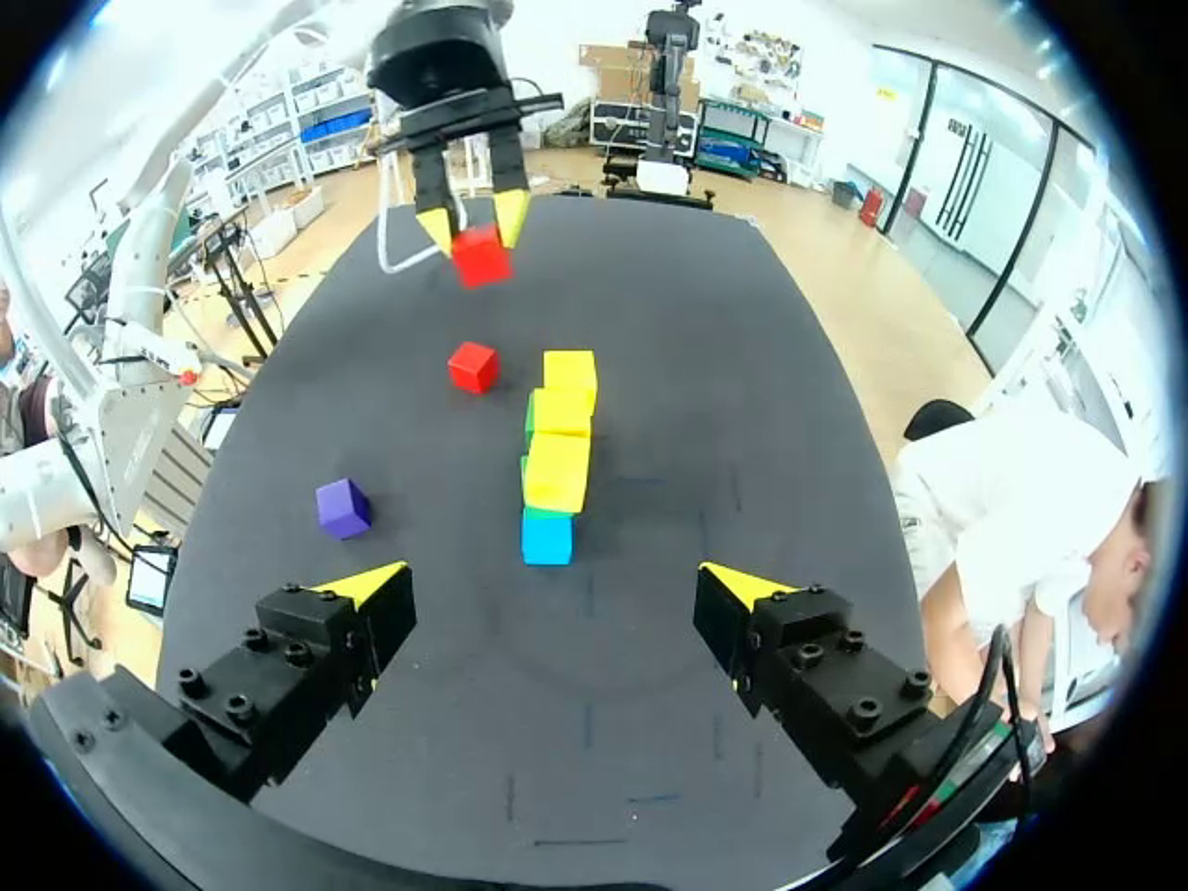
Query: Suppose someone at the camera is told the blue cube at (546,529) is leftward of the purple cube at (344,511). Were they told the truth?
A) yes B) no
Result: B
Query: If this photo were converted to a disparity image with closer points shown lighter, which would be lighter, the yellow cube at (559,459) or the red cube at (472,362)?
A) the red cube B) the yellow cube
Result: B
Query: If a level laser beam moves downward across the image from its top, which of the purple cube at (344,511) or the red cube at (472,362) does it cross first?
A) the red cube B) the purple cube
Result: A
Query: In a left-right flipped copy of this picture, which side would the purple cube at (344,511) be on relative to the blue cube at (546,529), left or right?
A) right B) left
Result: A
